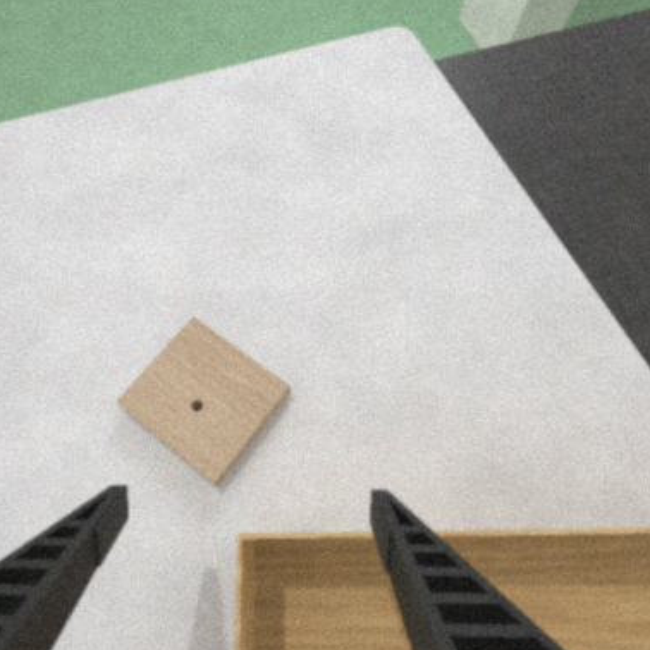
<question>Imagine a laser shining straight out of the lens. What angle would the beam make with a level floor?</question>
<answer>65°</answer>
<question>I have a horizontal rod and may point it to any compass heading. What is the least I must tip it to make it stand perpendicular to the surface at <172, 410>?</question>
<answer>90°</answer>
